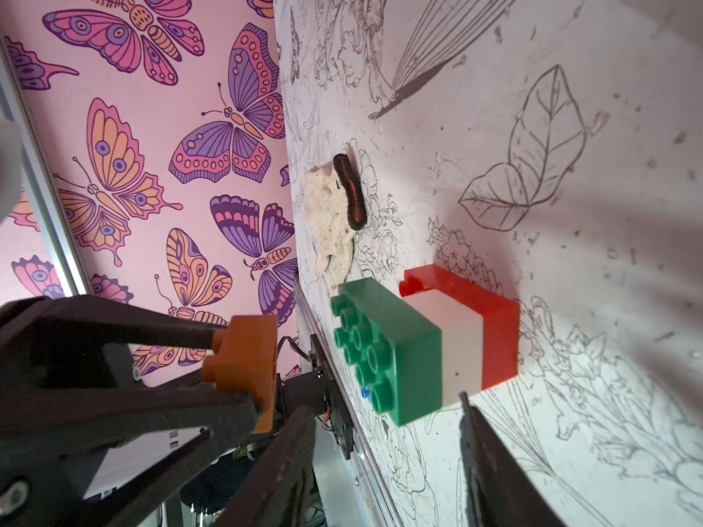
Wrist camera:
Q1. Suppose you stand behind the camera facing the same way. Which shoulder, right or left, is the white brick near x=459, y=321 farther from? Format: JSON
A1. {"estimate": "left"}

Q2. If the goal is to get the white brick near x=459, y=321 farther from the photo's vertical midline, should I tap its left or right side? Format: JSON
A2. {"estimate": "left"}

